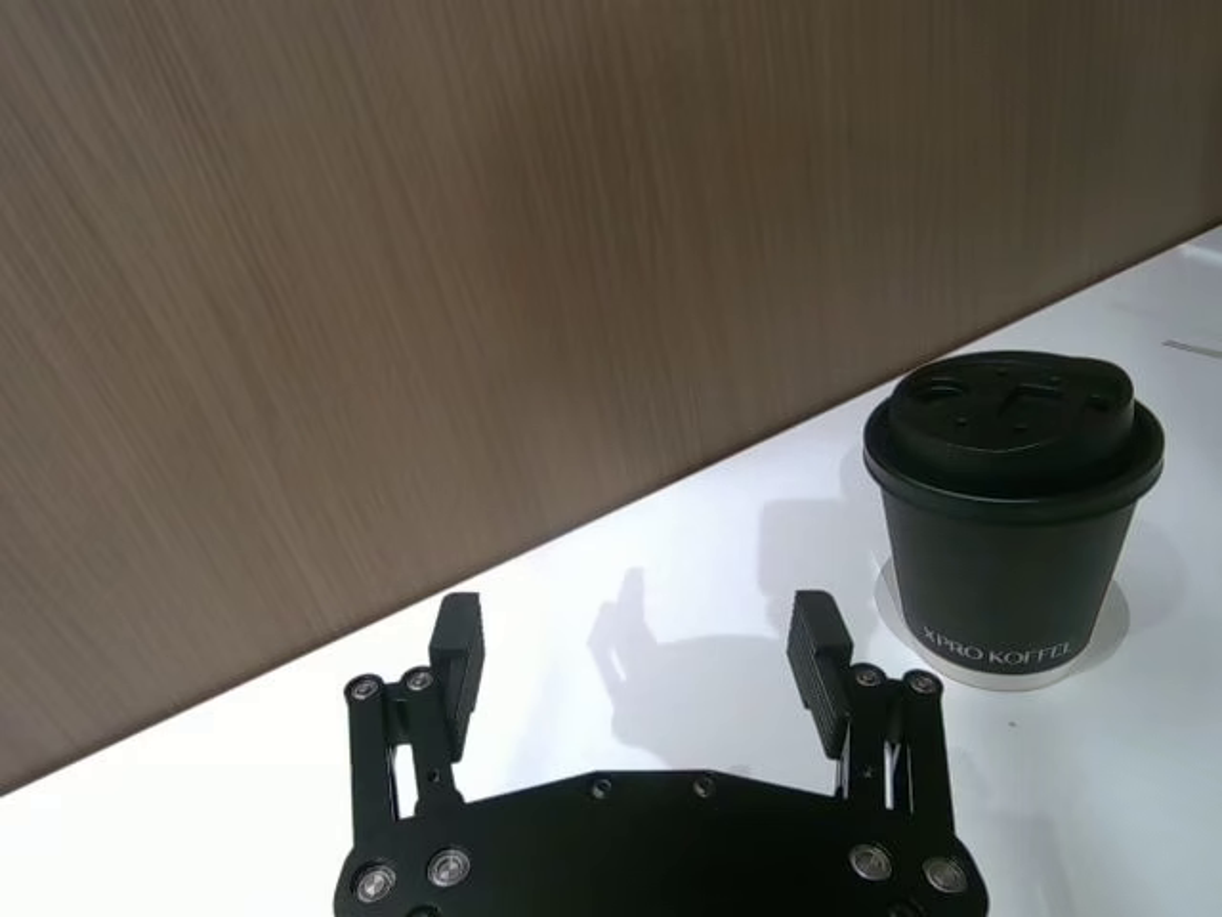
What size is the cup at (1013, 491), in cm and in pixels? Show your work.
True size ≈ 11.9 cm
Edge pixels: (1013, 352), (1013, 688)
Size in the image = 688 - 352 = 336 px
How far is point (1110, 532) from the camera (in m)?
0.226
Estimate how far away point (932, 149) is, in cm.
44.3
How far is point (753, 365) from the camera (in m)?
0.442
